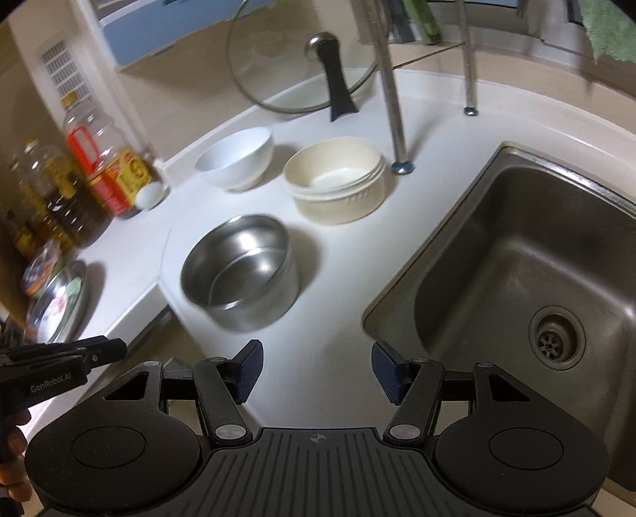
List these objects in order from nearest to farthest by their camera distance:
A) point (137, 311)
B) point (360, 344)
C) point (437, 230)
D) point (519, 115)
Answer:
point (360, 344), point (437, 230), point (137, 311), point (519, 115)

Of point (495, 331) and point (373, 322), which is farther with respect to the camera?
point (495, 331)

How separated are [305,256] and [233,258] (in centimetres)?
8.0

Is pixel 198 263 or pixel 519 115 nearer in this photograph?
pixel 198 263

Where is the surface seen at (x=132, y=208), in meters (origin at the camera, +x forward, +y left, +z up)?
(0.498, 0.362, 0.133)

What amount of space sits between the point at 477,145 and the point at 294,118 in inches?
15.04

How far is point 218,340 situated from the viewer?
0.888 feet

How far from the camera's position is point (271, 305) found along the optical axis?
25.5cm

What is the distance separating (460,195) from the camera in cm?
31.2

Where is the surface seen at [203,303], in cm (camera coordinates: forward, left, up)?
(28.2, 11.3, -2.7)

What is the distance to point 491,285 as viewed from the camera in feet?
1.425

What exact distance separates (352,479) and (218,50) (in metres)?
0.630

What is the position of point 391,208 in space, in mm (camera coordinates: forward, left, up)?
(324, -85, 76)

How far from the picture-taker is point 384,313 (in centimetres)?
25.2

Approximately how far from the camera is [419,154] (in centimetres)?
38.0

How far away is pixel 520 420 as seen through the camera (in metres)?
0.053

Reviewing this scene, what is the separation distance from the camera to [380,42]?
0.232 metres

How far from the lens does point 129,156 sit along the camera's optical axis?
45.7 centimetres

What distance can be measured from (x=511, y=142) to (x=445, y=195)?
0.648 feet

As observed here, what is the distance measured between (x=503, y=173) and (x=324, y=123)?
0.339 metres

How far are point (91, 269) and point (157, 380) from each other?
53.4 cm

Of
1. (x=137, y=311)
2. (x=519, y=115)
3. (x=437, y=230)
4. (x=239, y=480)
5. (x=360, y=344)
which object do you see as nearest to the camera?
(x=239, y=480)

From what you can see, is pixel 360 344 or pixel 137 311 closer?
pixel 360 344
